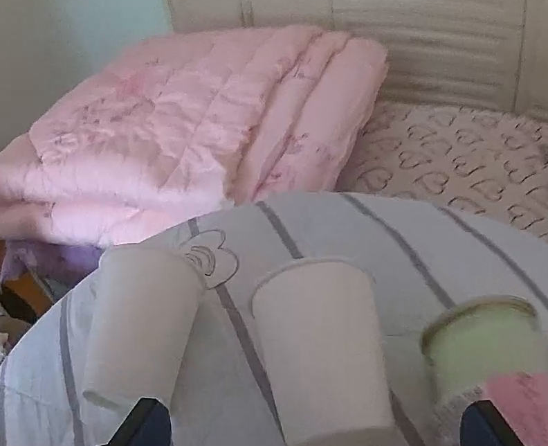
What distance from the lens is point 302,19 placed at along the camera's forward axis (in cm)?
171.4

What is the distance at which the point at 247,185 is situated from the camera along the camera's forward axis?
78.4 cm

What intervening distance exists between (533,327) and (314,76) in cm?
102.9

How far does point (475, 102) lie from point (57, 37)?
231.2cm

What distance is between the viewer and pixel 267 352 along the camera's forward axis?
0.671 feet

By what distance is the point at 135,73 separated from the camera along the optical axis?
124.2 centimetres

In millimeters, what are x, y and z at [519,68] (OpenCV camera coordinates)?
(970, -673, 1458)

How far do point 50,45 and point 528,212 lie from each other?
2562 millimetres

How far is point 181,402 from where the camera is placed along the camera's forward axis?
235mm

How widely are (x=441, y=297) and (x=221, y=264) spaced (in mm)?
159

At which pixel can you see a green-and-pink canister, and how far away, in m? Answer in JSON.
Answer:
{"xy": [533, 410], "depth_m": 0.136}

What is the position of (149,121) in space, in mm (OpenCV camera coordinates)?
(-285, -237, 933)

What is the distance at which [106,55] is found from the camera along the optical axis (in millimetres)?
2536

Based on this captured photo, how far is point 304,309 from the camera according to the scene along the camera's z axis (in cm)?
19.7

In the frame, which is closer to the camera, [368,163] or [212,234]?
[212,234]

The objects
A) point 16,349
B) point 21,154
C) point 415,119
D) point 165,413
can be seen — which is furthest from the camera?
point 415,119

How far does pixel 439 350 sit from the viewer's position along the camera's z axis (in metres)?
0.184

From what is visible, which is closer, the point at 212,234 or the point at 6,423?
the point at 6,423
